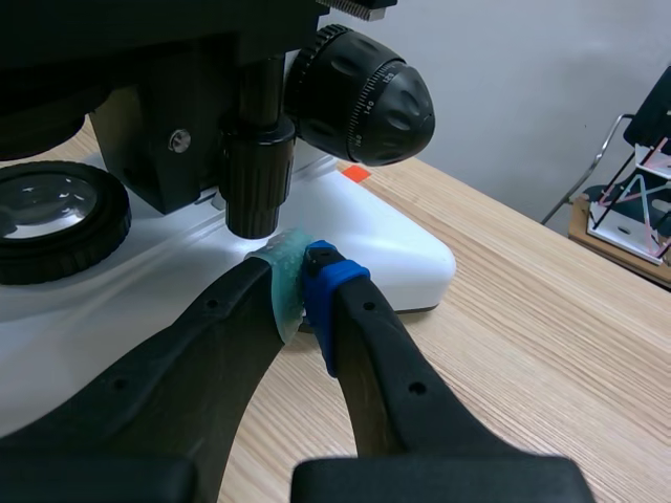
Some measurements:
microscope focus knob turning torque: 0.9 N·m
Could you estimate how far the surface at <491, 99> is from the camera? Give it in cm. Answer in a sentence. Its depth is about 110.7 centimeters.
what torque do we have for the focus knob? 0.9 N·m
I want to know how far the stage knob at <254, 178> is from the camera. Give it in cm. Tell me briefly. 14.7 centimeters.
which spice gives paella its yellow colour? saffron
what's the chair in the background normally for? It's for someone to sit on.
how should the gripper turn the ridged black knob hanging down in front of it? Grip it lightly around the ridges and twist slowly, without pulling it sideways.
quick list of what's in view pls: microscope, gripper fingers, wooden table, chair, wall
